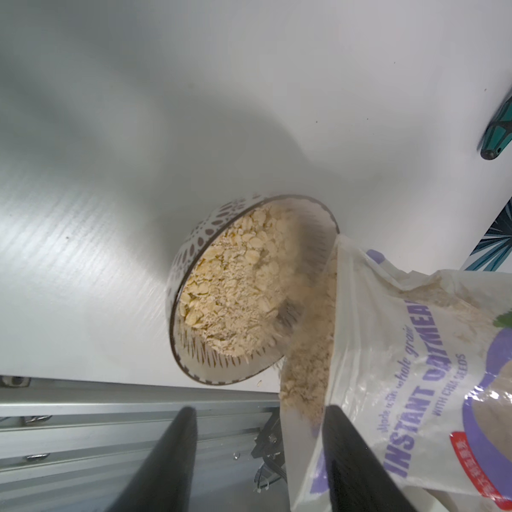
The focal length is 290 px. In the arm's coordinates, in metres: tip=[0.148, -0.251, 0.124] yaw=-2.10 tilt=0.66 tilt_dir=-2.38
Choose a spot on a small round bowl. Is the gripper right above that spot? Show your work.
Small round bowl: pixel (212, 368)
Going straight down, the gripper lands at: (143, 251)
Gap right in the picture ≈ 0.009 m
Gap up in the picture ≈ -0.054 m
Picture right, in the arm's axes = (cos(yaw), sin(yaw)) = (cos(-2.10), sin(-2.10)) = (-0.505, -0.863)
Picture up, in the arm's axes = (-sin(yaw), cos(yaw)) = (0.863, -0.505)
Move = gap right × picture right + gap up × picture up = 0.009 × (-0.505, -0.863) + (-0.054) × (0.863, -0.505) = (-0.051, 0.020) m
Target = tip + move = (0.148, -0.251) + (-0.051, 0.020) = (0.097, -0.231) m
Distance to move = √((-0.051)² + 0.020²) = 0.055 m
Lined up (within 0.02 m)? 0.055 ≥ 0.02, so no
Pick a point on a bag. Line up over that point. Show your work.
Bag: pixel (479, 365)
Going straight down, the gripper lands at: (143, 251)
Gap right in the picture ≈ 0.099 m
Gap up in the picture ≈ -0.019 m
Picture right, in the arm's axes = (cos(yaw), sin(yaw)) = (cos(-2.10), sin(-2.10)) = (-0.505, -0.863)
Picture up, in the arm's axes = (-sin(yaw), cos(yaw)) = (0.863, -0.505)
Move = gap right × picture right + gap up × picture up = 0.099 × (-0.505, -0.863) + (-0.019) × (0.863, -0.505) = (-0.066, -0.076) m
Target = tip + move = (0.148, -0.251) + (-0.066, -0.076) = (0.082, -0.327) m
Distance to move = √((-0.066)² + (-0.076)²) = 0.101 m
Already lined up (within 0.02 m)? 0.101 ≥ 0.02, so no
